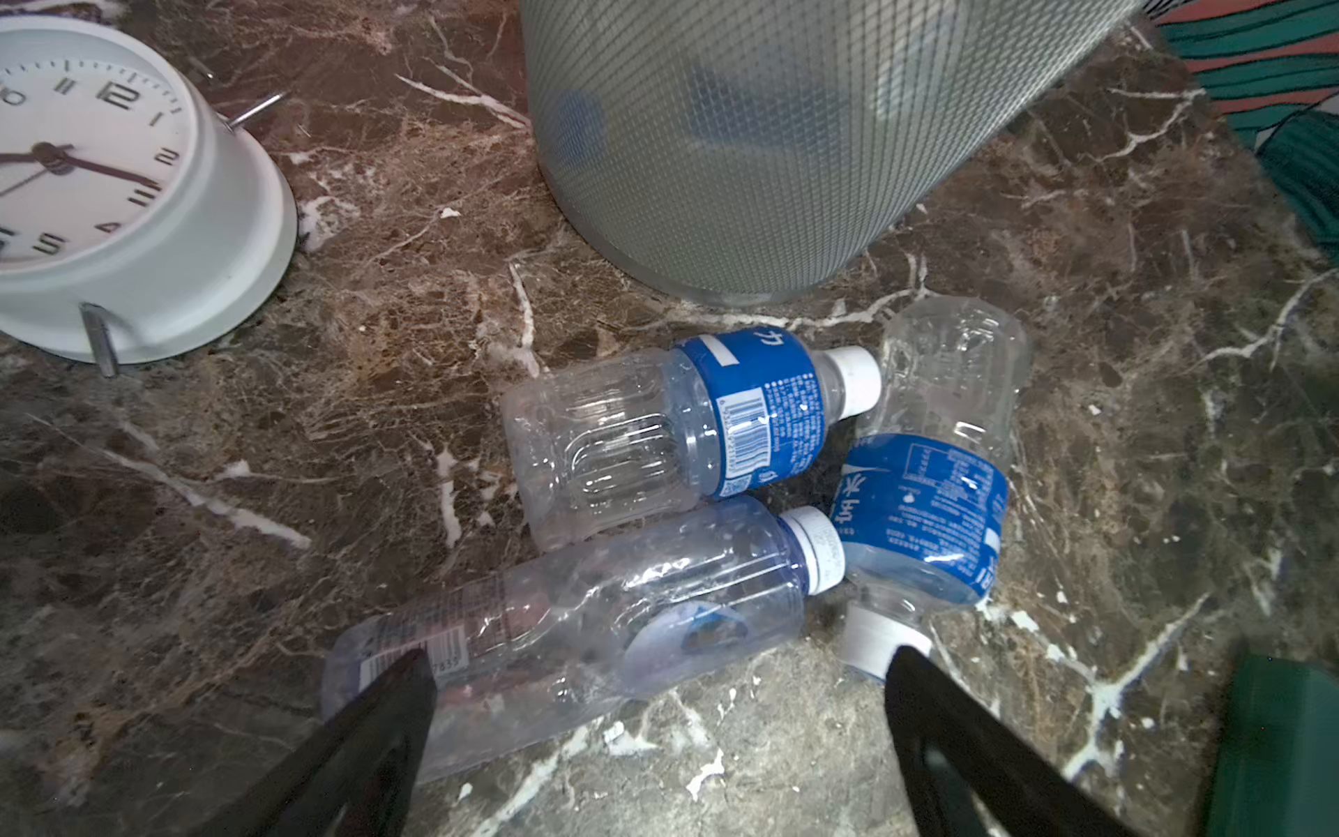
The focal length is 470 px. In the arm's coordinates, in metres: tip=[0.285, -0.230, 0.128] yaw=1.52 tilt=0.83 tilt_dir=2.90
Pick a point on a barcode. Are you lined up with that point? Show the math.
Barcode: at (741, 408)
Spot straight below the gripper: (613, 639)
Error right in the picture ≈ 0.044 m
Error up in the picture ≈ 0.072 m
Picture right, in the arm's axes = (cos(yaw), sin(yaw)) = (cos(1.52), sin(1.52)) = (0.051, 0.999)
Picture up, in the arm's axes = (-sin(yaw), cos(yaw)) = (-0.999, 0.051)
Move = error right × picture right + error up × picture up = 0.044 × (0.051, 0.999) + 0.072 × (-0.999, 0.051) = (-0.070, 0.048) m
New position = tip + move = (0.285, -0.230) + (-0.070, 0.048) = (0.215, -0.182) m
Distance to move = √((-0.070)² + 0.048²) = 0.085 m
Lined up (within 0.02 m)? 0.085 ≥ 0.02, so no
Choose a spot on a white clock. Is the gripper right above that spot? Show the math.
White clock: at (146, 199)
Spot straight below the gripper: (613, 639)
Error right in the picture ≈ -0.172 m
Error up in the picture ≈ 0.141 m
Picture right, in the arm's axes = (cos(yaw), sin(yaw)) = (cos(1.52), sin(1.52)) = (0.051, 0.999)
Picture up, in the arm's axes = (-sin(yaw), cos(yaw)) = (-0.999, 0.051)
Move = error right × picture right + error up × picture up = -0.172 × (0.051, 0.999) + 0.141 × (-0.999, 0.051) = (-0.150, -0.165) m
New position = tip + move = (0.285, -0.230) + (-0.150, -0.165) = (0.135, -0.395) m
Distance to move = √((-0.150)² + (-0.165)²) = 0.223 m
Lined up (within 0.02 m)? 0.223 ≥ 0.02, so no
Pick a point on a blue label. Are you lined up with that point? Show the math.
Blue label: at (755, 364)
Spot straight below the gripper: (613, 639)
Error right in the picture ≈ 0.052 m
Error up in the picture ≈ 0.090 m
Picture right, in the arm's axes = (cos(yaw), sin(yaw)) = (cos(1.52), sin(1.52)) = (0.051, 0.999)
Picture up, in the arm's axes = (-sin(yaw), cos(yaw)) = (-0.999, 0.051)
Move = error right × picture right + error up × picture up = 0.052 × (0.051, 0.999) + 0.090 × (-0.999, 0.051) = (-0.087, 0.057) m
New position = tip + move = (0.285, -0.230) + (-0.087, 0.057) = (0.198, -0.173) m
Distance to move = √((-0.087)² + 0.057²) = 0.104 m
Lined up (within 0.02 m)? 0.104 ≥ 0.02, so no
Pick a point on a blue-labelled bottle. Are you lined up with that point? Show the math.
Blue-labelled bottle: at (923, 492)
Spot straight below the gripper: (613, 639)
Error right in the picture ≈ 0.119 m
Error up in the picture ≈ 0.046 m
Picture right, in the arm's axes = (cos(yaw), sin(yaw)) = (cos(1.52), sin(1.52)) = (0.051, 0.999)
Picture up, in the arm's axes = (-sin(yaw), cos(yaw)) = (-0.999, 0.051)
Move = error right × picture right + error up × picture up = 0.119 × (0.051, 0.999) + 0.046 × (-0.999, 0.051) = (-0.040, 0.121) m
New position = tip + move = (0.285, -0.230) + (-0.040, 0.121) = (0.245, -0.109) m
Distance to move = √((-0.040)² + 0.121²) = 0.127 m
Lined up (within 0.02 m)? 0.127 ≥ 0.02, so no
